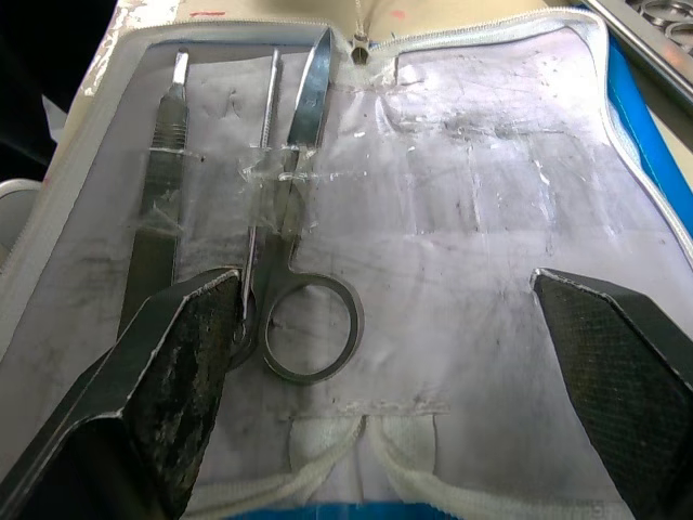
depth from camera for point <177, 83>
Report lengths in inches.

5.7

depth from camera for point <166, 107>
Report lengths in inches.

5.5

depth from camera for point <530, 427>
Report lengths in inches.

3.6

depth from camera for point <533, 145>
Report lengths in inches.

5.4

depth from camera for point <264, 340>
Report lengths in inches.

4.0

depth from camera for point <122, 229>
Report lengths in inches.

4.5

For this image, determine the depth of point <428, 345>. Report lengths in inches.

4.0

